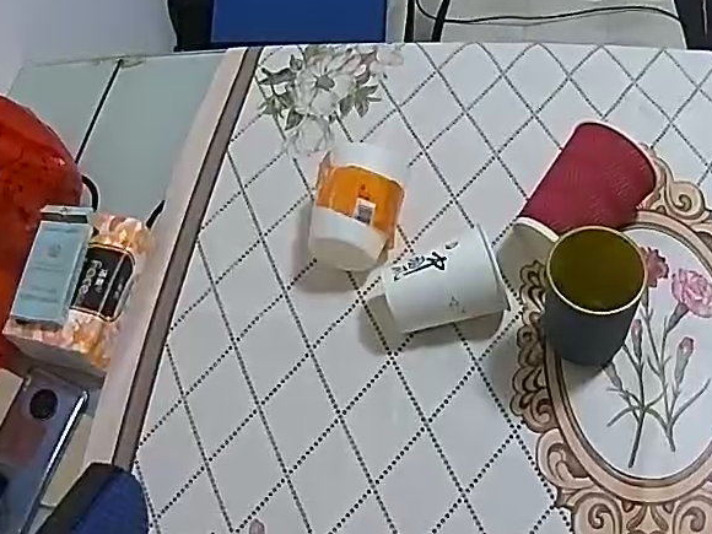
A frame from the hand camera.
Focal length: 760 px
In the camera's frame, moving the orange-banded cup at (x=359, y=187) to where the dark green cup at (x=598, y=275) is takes 18.3 centimeters to the right, 7.0 centimeters down and 6.7 centimeters back.
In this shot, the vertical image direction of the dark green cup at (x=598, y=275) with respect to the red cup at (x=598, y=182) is down.
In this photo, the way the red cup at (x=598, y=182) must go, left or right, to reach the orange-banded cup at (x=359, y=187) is left.
